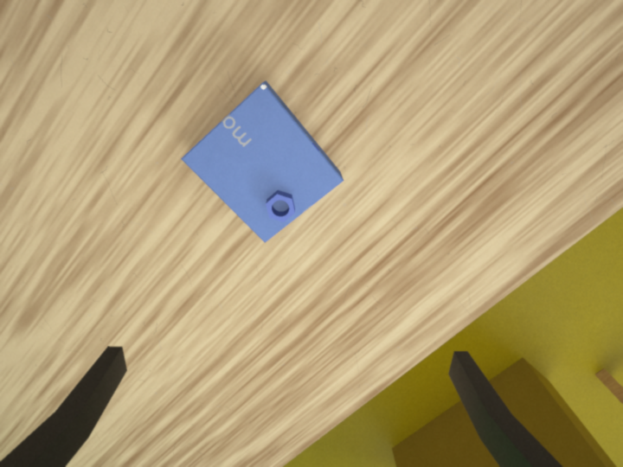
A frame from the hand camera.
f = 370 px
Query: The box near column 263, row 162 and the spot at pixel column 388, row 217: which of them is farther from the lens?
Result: spot at pixel column 388, row 217
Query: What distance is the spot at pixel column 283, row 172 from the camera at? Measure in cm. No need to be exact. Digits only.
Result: 23
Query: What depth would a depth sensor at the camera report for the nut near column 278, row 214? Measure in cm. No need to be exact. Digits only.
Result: 23
